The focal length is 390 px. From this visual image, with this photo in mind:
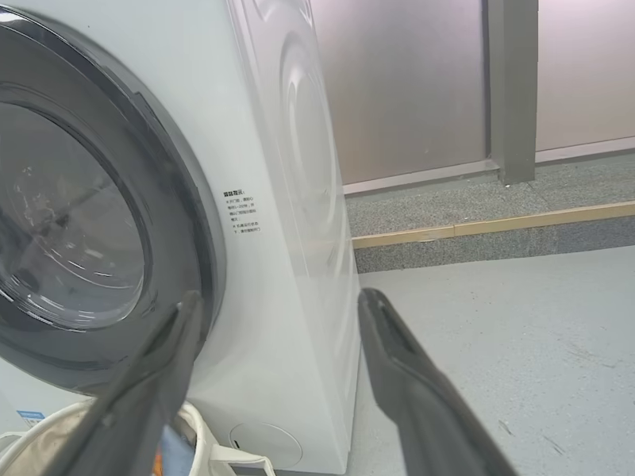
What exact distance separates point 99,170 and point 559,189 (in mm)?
1195

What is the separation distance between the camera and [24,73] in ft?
1.17

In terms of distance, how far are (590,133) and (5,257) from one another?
146.5 centimetres

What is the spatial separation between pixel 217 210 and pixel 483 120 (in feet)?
3.65

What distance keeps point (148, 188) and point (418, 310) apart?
2.478ft

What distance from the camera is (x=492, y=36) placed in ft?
3.72

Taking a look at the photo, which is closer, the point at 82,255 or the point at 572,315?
the point at 82,255

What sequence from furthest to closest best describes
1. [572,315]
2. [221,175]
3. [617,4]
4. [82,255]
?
[617,4] > [572,315] > [82,255] > [221,175]

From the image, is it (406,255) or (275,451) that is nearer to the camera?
(275,451)

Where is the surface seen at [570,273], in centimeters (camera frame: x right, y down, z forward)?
(61.5, 8.8, 100.4)

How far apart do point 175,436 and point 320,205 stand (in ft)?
1.25

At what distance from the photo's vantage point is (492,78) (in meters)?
1.20

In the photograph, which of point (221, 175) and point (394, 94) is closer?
point (221, 175)

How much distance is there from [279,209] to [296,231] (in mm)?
52

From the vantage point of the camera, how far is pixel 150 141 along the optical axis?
34.9cm

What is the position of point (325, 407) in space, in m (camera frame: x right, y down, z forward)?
(0.009, 0.227, 0.519)

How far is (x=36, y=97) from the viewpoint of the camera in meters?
0.38

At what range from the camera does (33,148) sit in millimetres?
431

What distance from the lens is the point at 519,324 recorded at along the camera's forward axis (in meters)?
0.87

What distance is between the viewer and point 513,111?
1.15 m

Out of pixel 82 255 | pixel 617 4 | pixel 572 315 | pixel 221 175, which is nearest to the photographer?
pixel 221 175

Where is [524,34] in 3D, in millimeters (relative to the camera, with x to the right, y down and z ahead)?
(536, -531, 1063)

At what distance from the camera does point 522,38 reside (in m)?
1.07
